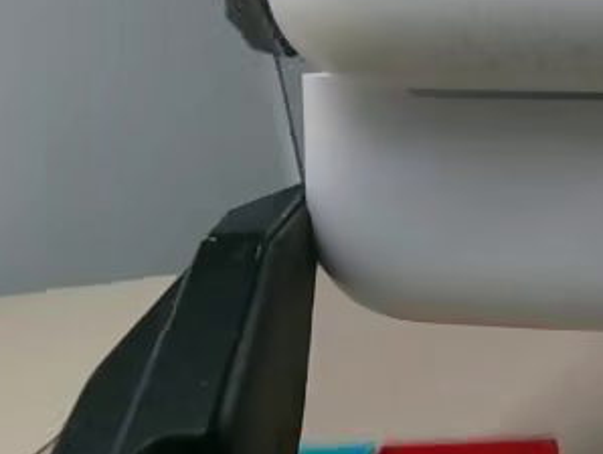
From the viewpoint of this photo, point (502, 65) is 7.0cm away.
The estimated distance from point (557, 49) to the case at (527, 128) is 1.4cm.
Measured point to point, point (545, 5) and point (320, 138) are 3.1cm apart.
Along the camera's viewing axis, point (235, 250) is 8.1cm out.
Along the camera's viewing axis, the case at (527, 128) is 8.1cm out.
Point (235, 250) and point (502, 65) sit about 3.2cm from each other.
